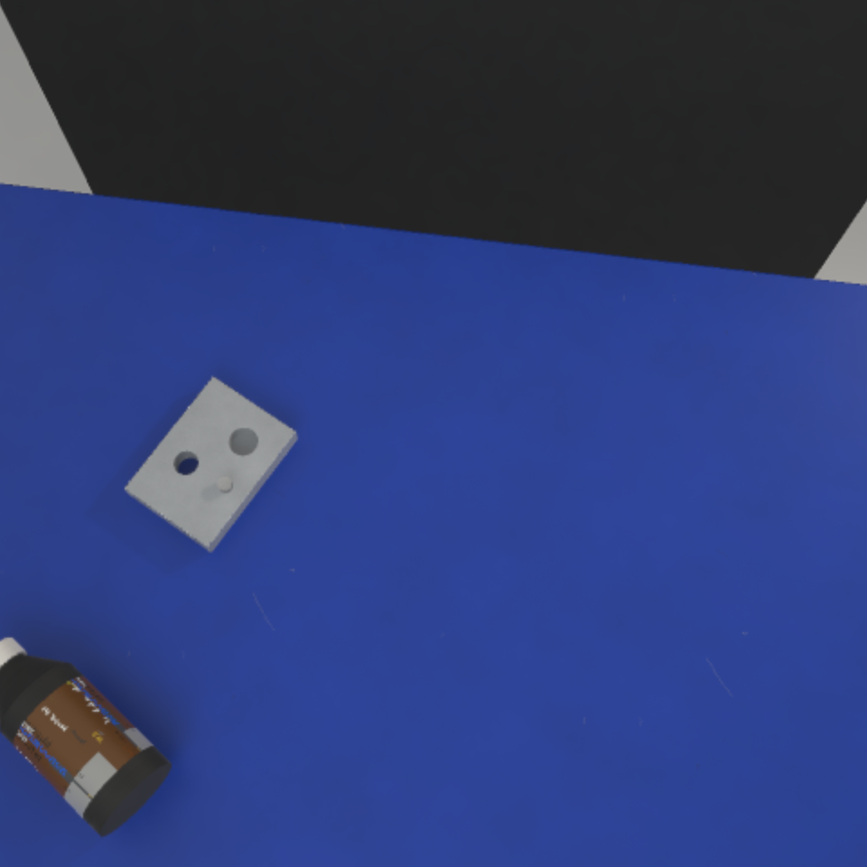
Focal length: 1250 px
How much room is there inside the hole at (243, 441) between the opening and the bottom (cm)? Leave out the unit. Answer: 1.2
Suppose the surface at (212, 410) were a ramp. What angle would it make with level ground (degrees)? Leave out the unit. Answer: 0
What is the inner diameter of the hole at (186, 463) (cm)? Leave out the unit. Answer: 1.7
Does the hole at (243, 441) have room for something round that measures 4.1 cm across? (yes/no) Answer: No
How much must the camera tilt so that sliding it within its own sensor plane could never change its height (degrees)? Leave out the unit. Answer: 19
